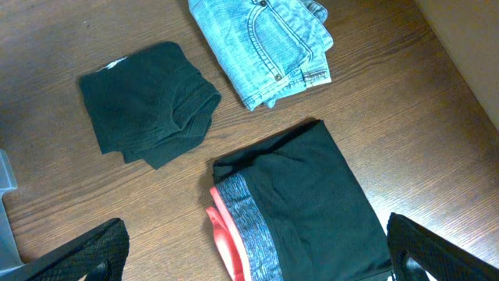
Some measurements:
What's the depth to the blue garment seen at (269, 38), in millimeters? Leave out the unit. 351
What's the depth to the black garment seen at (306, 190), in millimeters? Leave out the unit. 337
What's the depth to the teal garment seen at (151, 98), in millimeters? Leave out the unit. 337
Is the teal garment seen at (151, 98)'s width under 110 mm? No
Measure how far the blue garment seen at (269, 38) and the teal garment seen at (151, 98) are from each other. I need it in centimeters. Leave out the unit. 18.0
